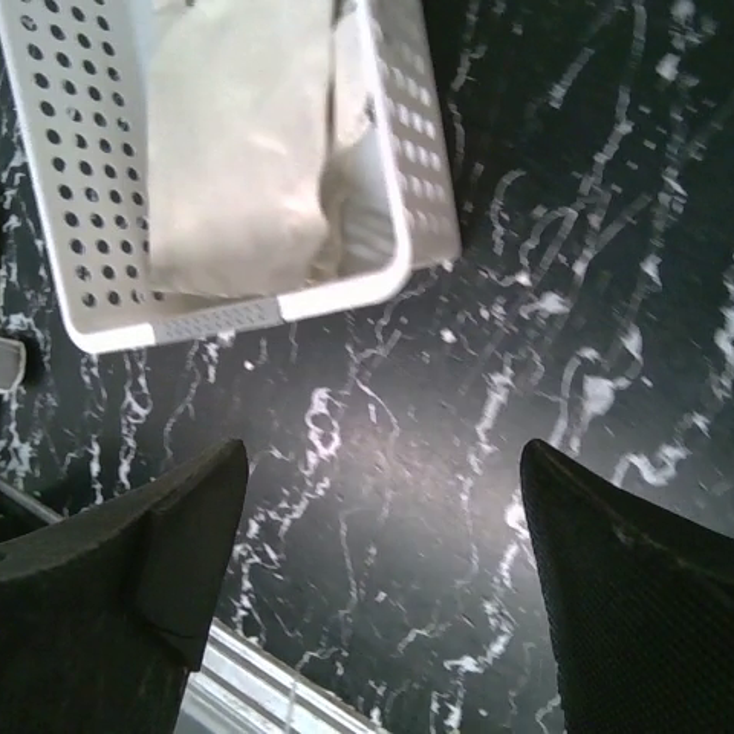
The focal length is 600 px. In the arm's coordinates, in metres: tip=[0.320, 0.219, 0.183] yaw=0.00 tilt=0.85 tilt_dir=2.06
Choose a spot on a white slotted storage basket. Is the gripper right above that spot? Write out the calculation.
White slotted storage basket: pixel (75, 61)
Going straight down, the gripper lands at: (547, 372)
Error right in the image ≈ -0.257 m
Error up in the image ≈ 0.165 m
Image right, in the arm's axes = (cos(yaw), sin(yaw)) = (cos(0.00), sin(0.00)) = (1.000, 0.000)
Image up, in the arm's axes = (-sin(yaw), cos(yaw)) = (0.000, 1.000)
Move = error right × image right + error up × image up = -0.257 × (1.000, 0.000) + 0.165 × (0.000, 1.000) = (-0.257, 0.165) m
New position = tip + move = (0.320, 0.219) + (-0.257, 0.165) = (0.063, 0.384) m
Distance to move = √((-0.257)² + 0.165²) = 0.305 m
Lined up (within 0.02 m)? 0.305 ≥ 0.02, so no
